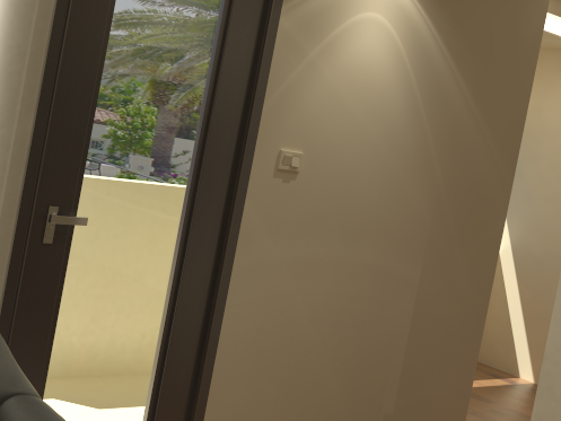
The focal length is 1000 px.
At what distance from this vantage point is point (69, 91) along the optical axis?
133 inches

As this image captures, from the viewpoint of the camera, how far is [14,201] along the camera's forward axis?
327 centimetres

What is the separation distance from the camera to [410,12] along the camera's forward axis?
4.46 m

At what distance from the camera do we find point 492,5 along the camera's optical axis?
485cm

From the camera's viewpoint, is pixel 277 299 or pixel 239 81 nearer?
pixel 239 81

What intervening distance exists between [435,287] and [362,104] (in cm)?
110

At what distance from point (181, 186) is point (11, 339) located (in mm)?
866

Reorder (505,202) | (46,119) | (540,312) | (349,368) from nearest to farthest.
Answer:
(46,119)
(349,368)
(505,202)
(540,312)

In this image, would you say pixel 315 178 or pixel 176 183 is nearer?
pixel 176 183

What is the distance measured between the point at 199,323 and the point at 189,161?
0.65m

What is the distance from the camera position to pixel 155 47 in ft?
11.9

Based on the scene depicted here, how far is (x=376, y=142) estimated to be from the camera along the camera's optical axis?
4474 millimetres

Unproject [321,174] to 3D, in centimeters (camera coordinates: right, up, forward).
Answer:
(17, 15, 427)

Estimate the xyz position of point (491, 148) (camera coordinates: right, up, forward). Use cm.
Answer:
(105, 31, 507)

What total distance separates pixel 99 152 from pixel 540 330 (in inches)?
197

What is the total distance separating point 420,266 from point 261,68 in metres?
1.45

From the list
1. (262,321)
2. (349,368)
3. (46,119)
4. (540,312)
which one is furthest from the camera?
(540,312)

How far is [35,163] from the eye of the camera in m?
3.32

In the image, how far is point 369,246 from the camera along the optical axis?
4578 mm

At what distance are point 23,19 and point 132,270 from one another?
3.51 feet

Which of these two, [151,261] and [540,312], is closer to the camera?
[151,261]

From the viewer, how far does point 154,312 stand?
387cm

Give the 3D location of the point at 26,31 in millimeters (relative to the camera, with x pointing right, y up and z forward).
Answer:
(-824, 582, 3178)
